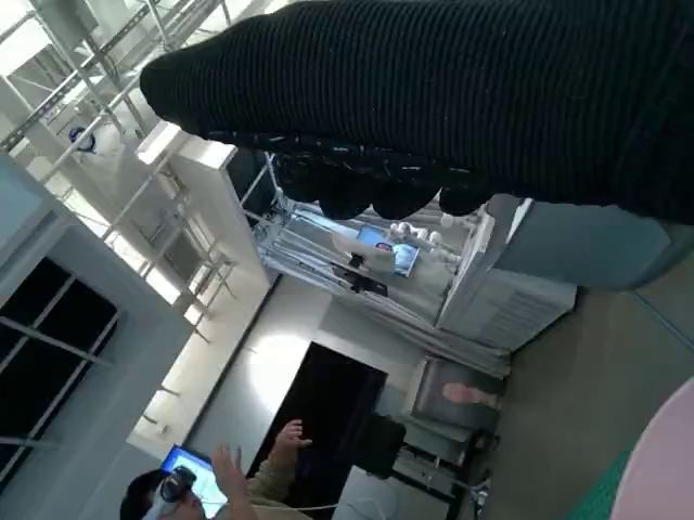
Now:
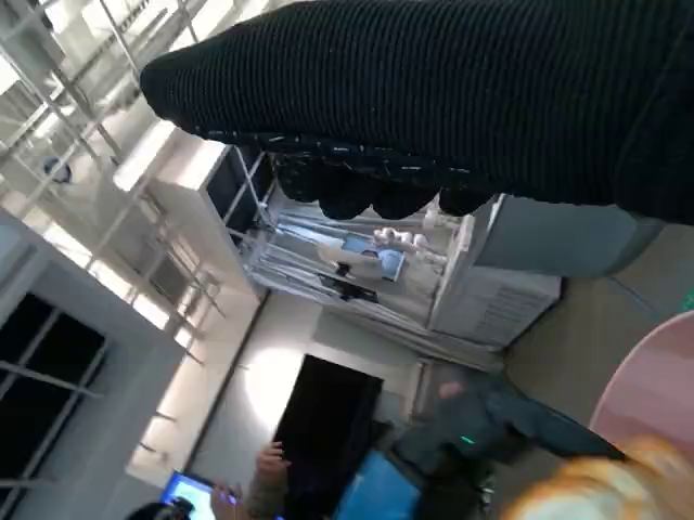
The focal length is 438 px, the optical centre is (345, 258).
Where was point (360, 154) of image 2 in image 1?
on the gripper
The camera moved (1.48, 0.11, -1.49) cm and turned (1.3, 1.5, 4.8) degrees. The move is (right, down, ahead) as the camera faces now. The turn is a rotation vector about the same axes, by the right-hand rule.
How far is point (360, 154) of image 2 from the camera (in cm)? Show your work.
Match in image 1: it moves with the camera, so can't triangulate
Depth by eye: about 9.4 cm
